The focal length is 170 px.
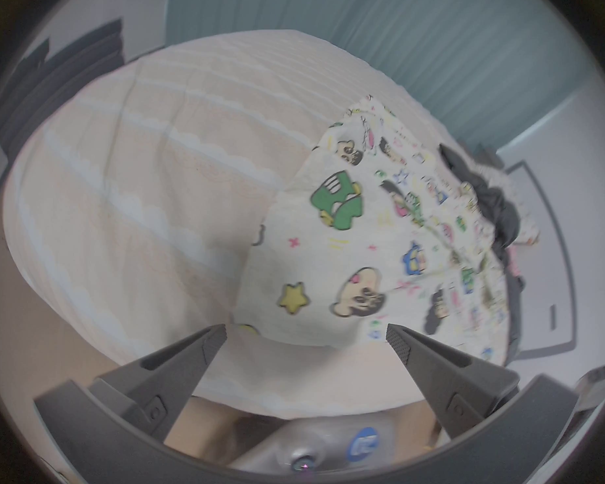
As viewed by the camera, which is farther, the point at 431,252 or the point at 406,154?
the point at 406,154

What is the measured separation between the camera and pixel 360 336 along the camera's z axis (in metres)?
0.12

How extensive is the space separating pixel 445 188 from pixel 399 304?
29.3cm

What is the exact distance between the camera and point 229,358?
8.7cm

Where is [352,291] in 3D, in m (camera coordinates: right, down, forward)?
(0.039, 0.038, 0.126)

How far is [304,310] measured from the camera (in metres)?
0.11

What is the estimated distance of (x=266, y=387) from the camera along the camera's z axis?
90 mm

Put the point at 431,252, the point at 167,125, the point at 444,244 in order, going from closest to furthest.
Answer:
the point at 167,125
the point at 431,252
the point at 444,244

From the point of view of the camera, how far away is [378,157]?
8.23 inches

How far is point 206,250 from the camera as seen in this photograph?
100mm

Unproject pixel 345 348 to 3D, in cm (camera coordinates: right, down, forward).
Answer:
(3.2, 8.1, 11.4)

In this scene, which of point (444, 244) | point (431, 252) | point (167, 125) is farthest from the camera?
point (444, 244)

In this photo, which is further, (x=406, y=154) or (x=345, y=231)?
(x=406, y=154)

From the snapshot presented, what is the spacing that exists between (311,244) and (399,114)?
0.54m

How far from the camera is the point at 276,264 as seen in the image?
112 millimetres

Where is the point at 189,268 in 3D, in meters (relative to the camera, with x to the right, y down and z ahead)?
(-0.069, 0.016, 0.092)

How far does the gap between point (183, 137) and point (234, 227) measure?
105 mm

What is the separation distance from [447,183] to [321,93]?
1.076 ft

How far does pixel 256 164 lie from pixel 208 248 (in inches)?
3.25

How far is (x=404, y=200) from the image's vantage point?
7.51 inches

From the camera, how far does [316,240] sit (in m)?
0.13

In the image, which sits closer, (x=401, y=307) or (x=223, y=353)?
(x=223, y=353)

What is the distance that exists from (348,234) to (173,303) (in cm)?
13.4
